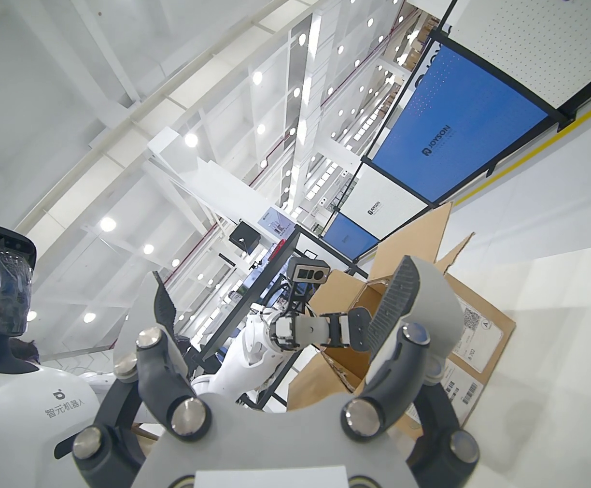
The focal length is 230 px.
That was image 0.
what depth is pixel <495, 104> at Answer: 1.73 meters
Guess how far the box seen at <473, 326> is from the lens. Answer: 0.35 meters
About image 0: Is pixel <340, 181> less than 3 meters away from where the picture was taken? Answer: no
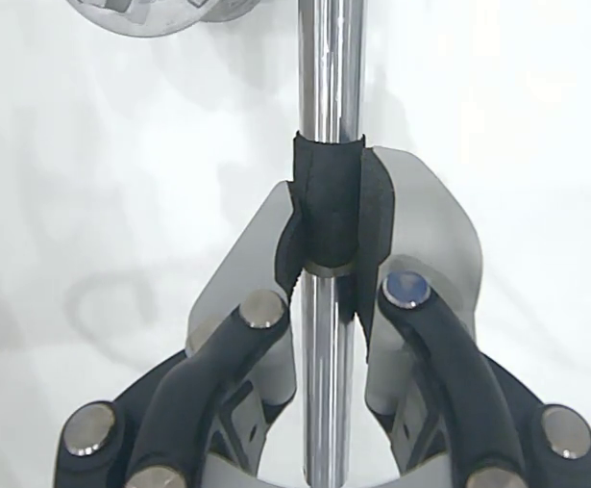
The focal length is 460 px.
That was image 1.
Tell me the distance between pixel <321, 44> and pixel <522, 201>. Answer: 0.11 meters
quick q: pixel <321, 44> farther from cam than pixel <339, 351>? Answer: no
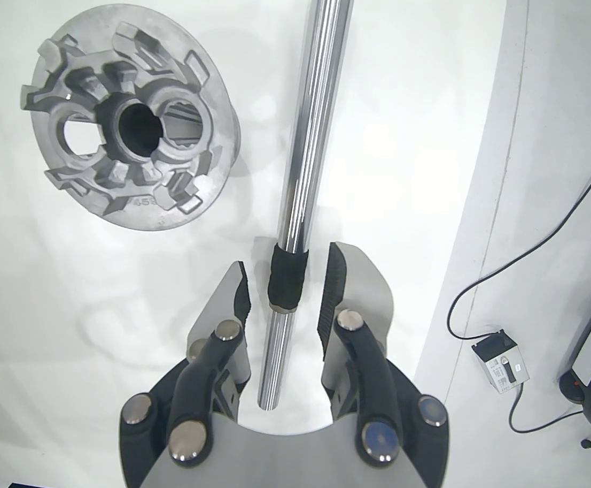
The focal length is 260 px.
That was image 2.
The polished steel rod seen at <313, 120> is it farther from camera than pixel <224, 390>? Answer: yes
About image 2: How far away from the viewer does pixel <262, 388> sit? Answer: 0.17 meters
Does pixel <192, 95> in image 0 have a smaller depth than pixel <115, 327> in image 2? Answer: no
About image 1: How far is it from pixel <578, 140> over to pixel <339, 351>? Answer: 0.11 meters
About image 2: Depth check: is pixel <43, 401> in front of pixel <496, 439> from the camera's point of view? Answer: yes
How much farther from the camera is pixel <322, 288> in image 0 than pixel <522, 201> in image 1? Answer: 0.55 meters
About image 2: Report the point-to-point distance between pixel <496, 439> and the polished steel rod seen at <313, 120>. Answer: 1.55 meters
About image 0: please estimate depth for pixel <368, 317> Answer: 0.32 meters
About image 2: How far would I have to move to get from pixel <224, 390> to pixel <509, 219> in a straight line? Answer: 0.90 meters
